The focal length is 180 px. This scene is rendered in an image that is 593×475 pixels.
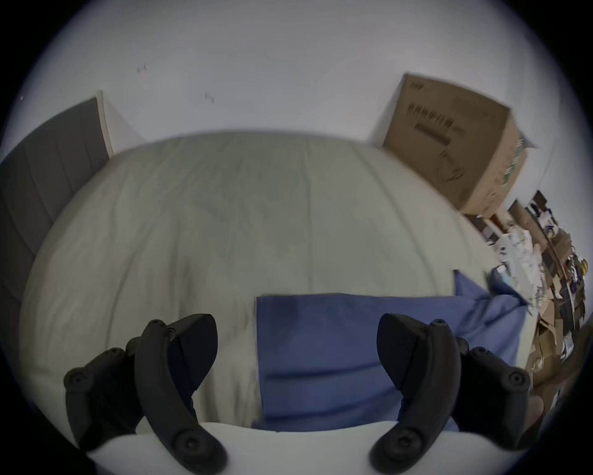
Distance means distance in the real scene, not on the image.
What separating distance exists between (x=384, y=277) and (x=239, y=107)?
2.655 ft

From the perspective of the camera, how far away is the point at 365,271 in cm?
23.8

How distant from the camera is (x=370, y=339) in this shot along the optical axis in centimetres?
17.0

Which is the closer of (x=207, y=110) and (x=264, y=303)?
(x=264, y=303)

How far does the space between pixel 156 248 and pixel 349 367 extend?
295 millimetres

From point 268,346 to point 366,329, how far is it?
11.2cm

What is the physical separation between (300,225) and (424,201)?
0.442 m

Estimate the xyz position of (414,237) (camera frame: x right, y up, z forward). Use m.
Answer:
(0.246, 0.002, 0.313)

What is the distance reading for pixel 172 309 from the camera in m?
0.158

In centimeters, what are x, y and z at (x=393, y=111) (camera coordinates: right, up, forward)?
(54.0, 70.5, 71.1)

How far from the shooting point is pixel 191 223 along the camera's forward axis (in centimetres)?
25.0

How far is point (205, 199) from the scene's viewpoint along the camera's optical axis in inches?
11.62

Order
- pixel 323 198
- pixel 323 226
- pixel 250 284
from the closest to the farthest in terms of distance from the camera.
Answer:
pixel 250 284 < pixel 323 226 < pixel 323 198

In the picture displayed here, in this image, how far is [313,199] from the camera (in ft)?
1.111

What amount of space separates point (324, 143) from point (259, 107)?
13.07 inches

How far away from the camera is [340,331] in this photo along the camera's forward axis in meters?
0.174

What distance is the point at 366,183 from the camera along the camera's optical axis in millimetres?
437

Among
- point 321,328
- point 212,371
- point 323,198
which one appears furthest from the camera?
point 323,198

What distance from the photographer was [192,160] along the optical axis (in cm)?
40.3

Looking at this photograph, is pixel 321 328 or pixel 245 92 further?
pixel 245 92

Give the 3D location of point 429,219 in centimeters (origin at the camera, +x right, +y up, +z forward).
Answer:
(35.5, 5.1, 38.1)

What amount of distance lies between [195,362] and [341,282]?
191 millimetres
